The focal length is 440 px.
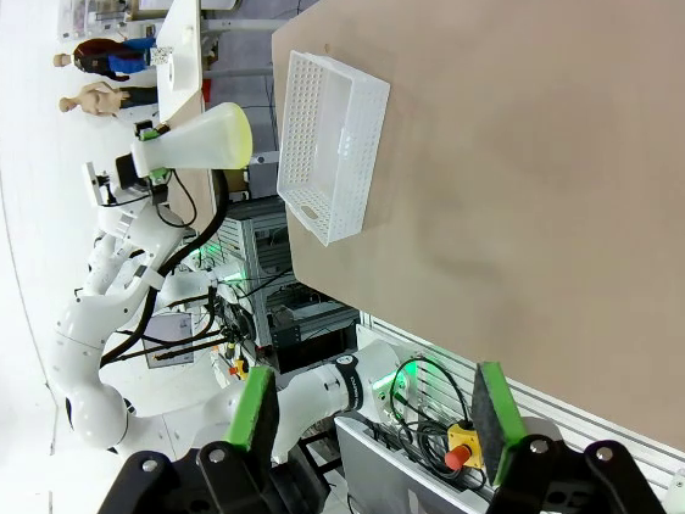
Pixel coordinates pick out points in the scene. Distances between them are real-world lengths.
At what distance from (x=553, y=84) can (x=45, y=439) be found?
201.54 inches

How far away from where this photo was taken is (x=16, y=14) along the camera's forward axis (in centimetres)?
310.5

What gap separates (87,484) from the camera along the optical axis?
10.287ft

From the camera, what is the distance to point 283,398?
2.759 ft

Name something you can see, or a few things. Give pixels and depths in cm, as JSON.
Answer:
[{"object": "flask", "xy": [206, 139], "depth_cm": 60.8}]

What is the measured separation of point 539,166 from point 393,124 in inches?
10.42

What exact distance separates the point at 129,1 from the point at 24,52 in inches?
63.33

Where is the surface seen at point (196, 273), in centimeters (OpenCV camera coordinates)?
(-63.6, 7.0, 186.0)

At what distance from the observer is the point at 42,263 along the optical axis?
394.0cm

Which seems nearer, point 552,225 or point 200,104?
point 552,225

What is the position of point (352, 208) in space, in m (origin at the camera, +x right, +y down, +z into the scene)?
(0.018, -0.083, 0.757)

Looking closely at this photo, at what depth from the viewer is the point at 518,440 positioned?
0.10 metres

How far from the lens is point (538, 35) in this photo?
0.40 meters

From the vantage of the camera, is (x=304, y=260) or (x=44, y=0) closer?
(x=304, y=260)

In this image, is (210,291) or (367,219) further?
(210,291)

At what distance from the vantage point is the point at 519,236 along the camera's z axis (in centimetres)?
48.7

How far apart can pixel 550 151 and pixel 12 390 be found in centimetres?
550.0

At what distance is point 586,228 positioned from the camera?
1.338 feet
